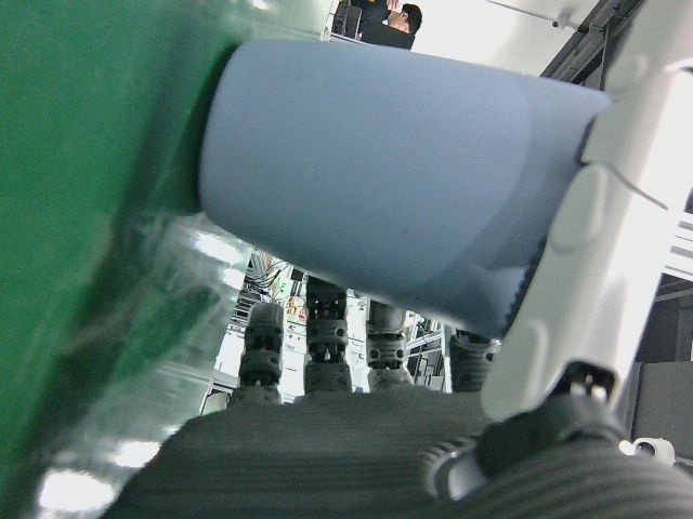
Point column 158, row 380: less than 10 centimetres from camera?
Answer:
nope
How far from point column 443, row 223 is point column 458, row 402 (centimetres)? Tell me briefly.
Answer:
Taking depth into account, point column 458, row 402 and point column 443, row 223 are 4 centimetres apart.
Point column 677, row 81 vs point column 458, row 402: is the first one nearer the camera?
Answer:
yep
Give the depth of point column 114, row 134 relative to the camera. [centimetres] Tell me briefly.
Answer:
The estimated depth of point column 114, row 134 from the camera is 10 centimetres.
